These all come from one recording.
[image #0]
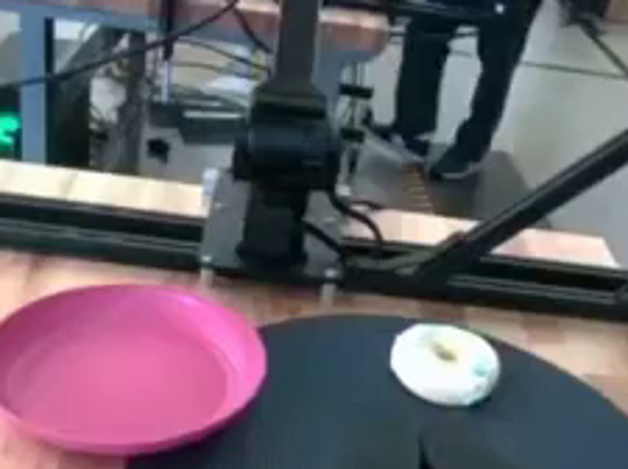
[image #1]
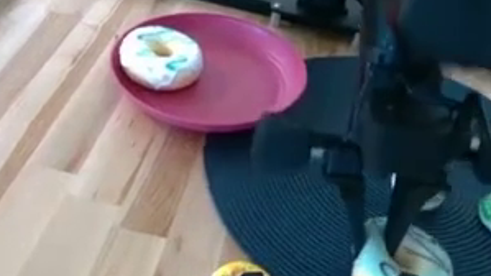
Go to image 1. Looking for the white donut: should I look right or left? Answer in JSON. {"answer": "left"}
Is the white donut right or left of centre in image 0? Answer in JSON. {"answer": "right"}
